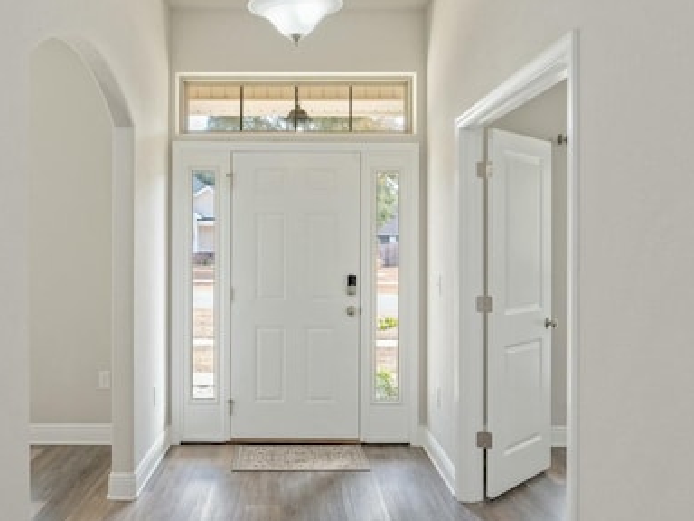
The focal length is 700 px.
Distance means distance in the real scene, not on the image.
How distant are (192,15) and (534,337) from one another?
9.86 feet

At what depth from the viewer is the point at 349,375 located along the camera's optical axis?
487cm

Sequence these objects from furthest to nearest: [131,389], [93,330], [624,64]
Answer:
[93,330], [131,389], [624,64]

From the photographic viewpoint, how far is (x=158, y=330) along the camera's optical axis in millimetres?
4376

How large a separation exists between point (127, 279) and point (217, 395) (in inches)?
54.1

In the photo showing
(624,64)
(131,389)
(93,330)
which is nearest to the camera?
(624,64)

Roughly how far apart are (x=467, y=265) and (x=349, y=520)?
142 centimetres

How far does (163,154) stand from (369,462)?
236 centimetres

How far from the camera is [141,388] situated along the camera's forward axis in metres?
3.91

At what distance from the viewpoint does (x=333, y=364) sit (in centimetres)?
486

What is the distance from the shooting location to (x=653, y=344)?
1.77 metres

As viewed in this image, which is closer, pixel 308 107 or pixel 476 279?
pixel 476 279

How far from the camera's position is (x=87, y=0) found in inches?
111

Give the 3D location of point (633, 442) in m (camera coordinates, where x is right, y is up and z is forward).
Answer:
(0.73, -0.46, 1.89)

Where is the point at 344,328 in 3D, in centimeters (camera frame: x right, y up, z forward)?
(-3, -46, 485)

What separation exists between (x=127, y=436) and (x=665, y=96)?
311 centimetres

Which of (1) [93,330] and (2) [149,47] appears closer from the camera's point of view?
(2) [149,47]

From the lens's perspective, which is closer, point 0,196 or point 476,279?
point 0,196

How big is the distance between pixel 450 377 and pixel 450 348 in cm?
17

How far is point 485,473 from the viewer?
387cm

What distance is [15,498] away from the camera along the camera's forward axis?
7.14ft

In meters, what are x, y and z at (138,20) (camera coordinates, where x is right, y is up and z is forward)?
(-1.14, 1.31, 3.72)

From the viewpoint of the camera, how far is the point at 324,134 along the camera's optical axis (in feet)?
15.8
